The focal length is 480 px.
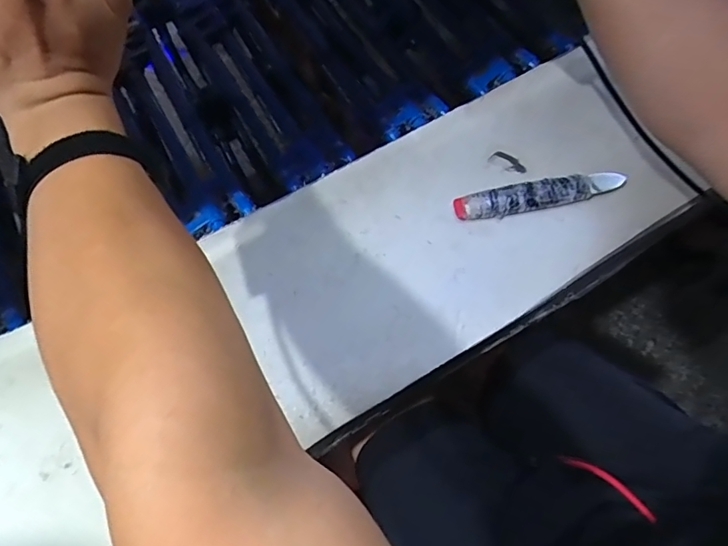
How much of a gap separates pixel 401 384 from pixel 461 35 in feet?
2.004

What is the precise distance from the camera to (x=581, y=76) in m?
0.532

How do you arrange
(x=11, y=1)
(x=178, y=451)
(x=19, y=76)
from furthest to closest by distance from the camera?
(x=19, y=76) > (x=11, y=1) > (x=178, y=451)

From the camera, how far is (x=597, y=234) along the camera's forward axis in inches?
18.36

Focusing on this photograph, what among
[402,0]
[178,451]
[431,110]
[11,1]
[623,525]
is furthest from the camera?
[402,0]

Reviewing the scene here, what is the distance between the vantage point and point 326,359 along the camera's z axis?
0.432 m

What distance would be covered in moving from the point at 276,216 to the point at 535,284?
25.9 centimetres

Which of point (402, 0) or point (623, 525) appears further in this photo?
point (402, 0)

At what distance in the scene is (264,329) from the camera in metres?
0.444

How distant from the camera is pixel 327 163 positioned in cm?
59.2

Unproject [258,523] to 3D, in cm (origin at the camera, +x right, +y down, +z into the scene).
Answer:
(-3.4, 8.0, 15.4)

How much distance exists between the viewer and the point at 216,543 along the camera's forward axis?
0.480 ft

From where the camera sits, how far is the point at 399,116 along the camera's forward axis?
0.608 meters

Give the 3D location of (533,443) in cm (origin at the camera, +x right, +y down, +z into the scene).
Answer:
(17.7, 17.8, 50.1)

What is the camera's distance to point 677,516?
0.415 m

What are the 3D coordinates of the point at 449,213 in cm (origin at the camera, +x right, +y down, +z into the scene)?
(8.6, -6.0, 48.3)

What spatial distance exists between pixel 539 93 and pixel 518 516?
445 mm

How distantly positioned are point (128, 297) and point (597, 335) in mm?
1166

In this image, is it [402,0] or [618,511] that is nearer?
[618,511]

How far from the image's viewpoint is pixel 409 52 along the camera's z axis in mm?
929

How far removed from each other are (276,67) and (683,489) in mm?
702

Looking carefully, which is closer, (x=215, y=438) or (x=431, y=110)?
(x=215, y=438)

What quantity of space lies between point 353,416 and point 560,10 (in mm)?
408
